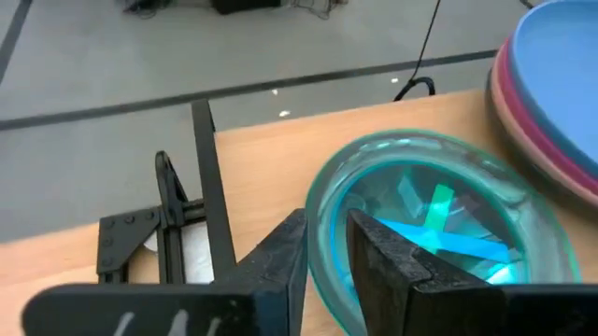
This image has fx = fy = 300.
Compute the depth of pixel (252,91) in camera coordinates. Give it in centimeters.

173.8 cm

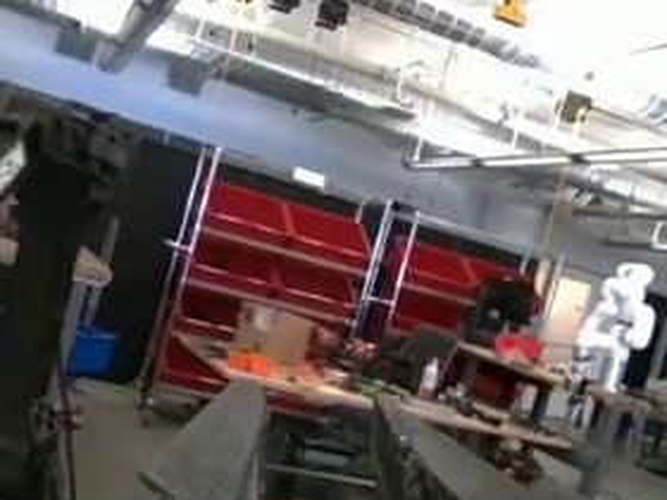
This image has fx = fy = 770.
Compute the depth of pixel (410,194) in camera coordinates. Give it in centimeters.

505.6 cm

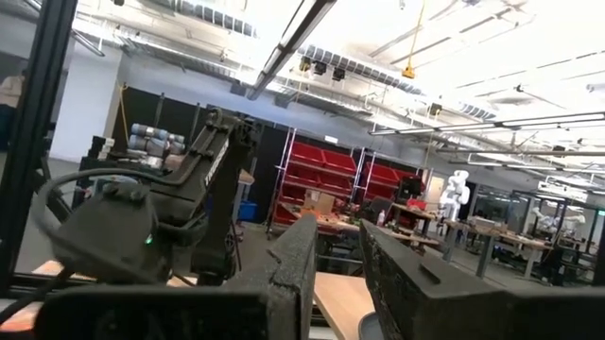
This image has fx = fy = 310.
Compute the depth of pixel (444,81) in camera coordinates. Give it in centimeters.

416.3 cm

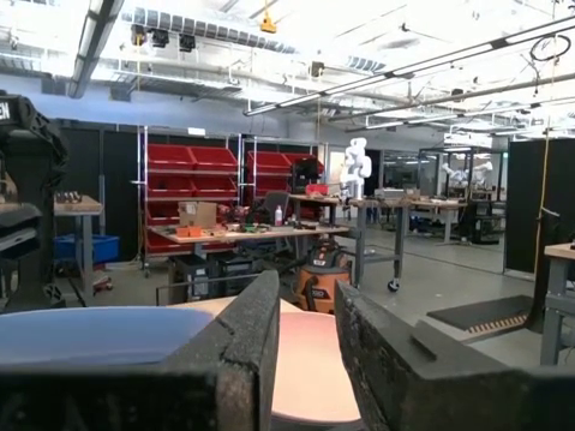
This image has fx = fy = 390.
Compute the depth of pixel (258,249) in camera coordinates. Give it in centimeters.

345.6 cm

